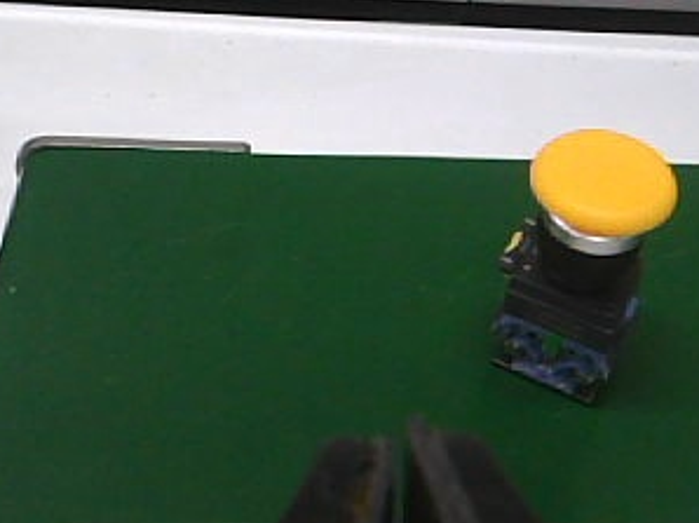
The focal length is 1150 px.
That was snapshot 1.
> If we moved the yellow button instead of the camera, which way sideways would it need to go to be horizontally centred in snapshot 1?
left
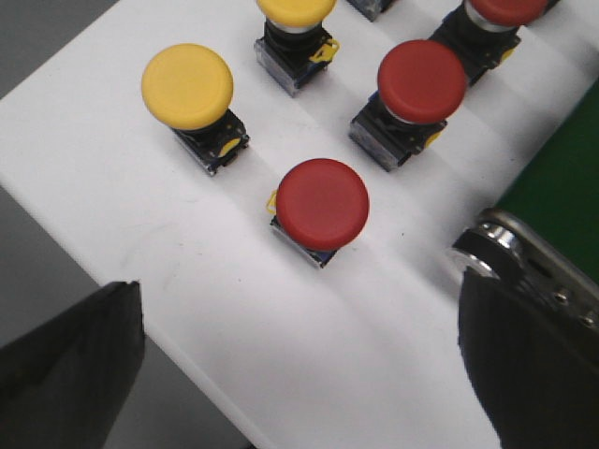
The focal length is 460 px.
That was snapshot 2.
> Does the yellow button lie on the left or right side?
left
